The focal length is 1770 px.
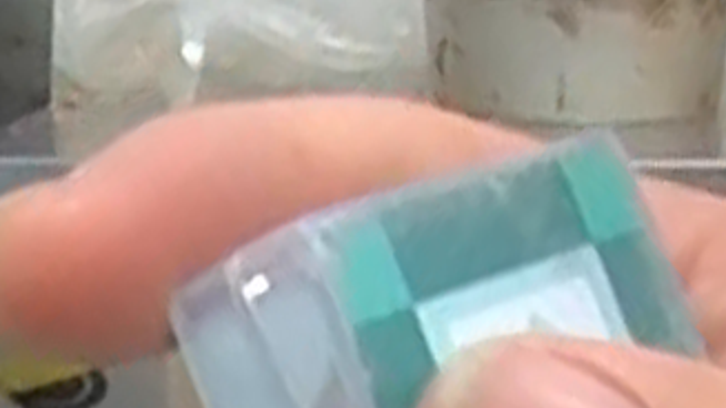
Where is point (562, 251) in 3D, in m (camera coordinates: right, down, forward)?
(0.016, 0.004, 0.144)

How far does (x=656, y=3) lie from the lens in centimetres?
77.1

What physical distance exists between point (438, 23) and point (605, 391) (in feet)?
2.34

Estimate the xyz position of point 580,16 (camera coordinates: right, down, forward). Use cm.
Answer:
(9.6, -8.3, 77.8)

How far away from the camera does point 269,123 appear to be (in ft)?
0.48

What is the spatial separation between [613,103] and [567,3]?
5.8cm

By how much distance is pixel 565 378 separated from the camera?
0.13 meters

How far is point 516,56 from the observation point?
80.3 cm

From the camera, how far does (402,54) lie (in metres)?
0.88

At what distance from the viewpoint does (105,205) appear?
134mm

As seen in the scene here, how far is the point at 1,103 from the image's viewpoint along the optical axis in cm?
85.4

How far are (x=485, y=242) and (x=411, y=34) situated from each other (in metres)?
0.72

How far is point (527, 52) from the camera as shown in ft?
2.62

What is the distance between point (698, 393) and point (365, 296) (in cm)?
2.6

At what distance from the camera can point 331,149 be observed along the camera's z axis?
0.498 feet

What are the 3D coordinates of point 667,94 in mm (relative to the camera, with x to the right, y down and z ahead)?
(142, -52, 825)

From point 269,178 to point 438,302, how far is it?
0.065 feet

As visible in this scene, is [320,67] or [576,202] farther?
[320,67]
